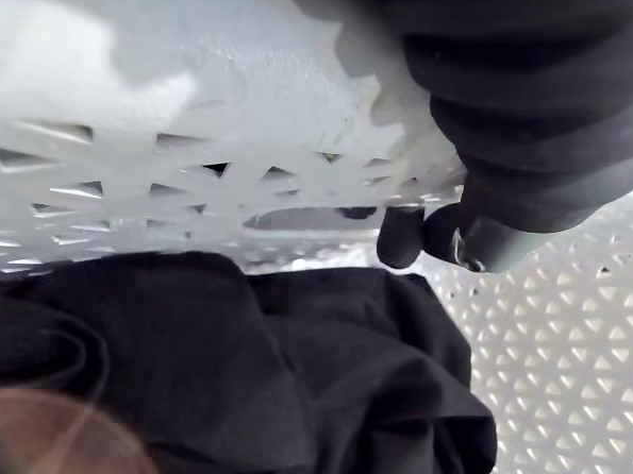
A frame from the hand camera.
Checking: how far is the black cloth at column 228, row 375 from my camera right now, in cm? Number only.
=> 9.9
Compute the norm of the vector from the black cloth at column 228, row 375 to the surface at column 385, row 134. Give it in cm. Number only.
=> 8.3
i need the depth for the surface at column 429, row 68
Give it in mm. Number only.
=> 51
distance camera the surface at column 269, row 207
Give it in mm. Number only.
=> 101
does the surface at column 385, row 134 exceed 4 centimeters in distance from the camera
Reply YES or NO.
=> YES.
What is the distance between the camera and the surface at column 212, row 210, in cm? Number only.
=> 9.7
